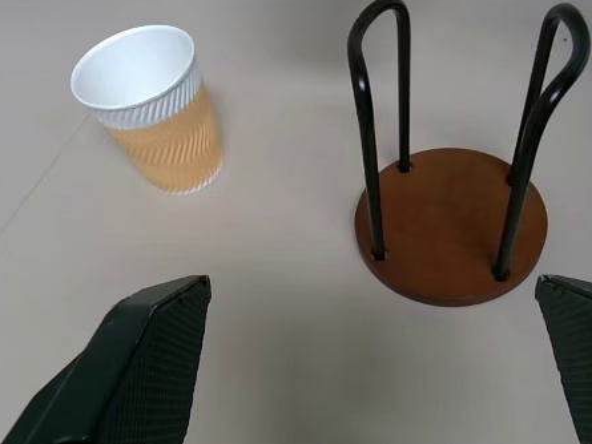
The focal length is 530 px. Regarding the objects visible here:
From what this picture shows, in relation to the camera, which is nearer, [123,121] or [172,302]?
[172,302]

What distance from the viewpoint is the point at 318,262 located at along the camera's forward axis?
300 millimetres

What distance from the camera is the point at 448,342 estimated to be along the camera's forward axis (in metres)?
0.257

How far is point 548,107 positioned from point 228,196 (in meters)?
0.211

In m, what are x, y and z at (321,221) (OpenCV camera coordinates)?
(0.015, 0.000, 0.316)

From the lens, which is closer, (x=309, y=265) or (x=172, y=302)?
(x=172, y=302)

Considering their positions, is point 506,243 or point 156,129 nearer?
point 506,243

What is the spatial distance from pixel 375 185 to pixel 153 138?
136 millimetres

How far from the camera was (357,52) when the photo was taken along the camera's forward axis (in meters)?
0.206

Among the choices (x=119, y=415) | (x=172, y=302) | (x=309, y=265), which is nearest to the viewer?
(x=119, y=415)

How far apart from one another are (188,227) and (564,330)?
0.268m

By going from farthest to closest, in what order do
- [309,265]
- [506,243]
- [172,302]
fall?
[309,265] > [506,243] > [172,302]

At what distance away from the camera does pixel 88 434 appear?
0.058 m

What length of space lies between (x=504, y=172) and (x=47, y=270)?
286 mm

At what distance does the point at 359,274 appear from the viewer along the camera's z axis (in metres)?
0.290

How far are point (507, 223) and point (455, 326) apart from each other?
6.2 cm

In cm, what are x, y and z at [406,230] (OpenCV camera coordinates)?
(6.2, 0.5, 29.2)

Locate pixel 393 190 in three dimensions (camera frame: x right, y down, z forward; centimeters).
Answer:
(5.8, -1.8, 31.1)

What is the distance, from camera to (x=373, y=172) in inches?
9.38

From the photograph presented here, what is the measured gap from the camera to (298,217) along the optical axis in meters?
0.321

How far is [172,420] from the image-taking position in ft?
0.261

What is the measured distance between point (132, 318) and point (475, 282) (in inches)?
8.76

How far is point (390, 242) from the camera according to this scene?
11.36 inches
